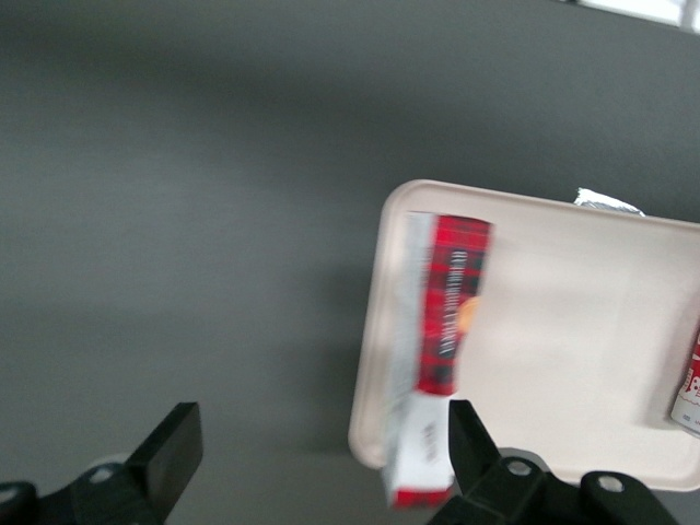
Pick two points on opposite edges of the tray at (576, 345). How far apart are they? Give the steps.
True size ≈ 24.0 cm
Opposite edges: (525, 449), (544, 200)
Size in pixels = √((544 − 525)² + (449 − 200)²) = 250 px
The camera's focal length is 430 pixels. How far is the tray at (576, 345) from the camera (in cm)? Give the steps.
Depth = focal length × true size / size in pixels = 430 × 24.0 / 250 = 41.3 cm
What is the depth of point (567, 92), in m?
0.374
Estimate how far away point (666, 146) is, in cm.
38.9
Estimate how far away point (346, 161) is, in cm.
36.2
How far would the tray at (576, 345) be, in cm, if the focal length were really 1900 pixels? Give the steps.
Depth = focal length × true size / size in pixels = 1900 × 24.0 / 250 = 182.4 cm
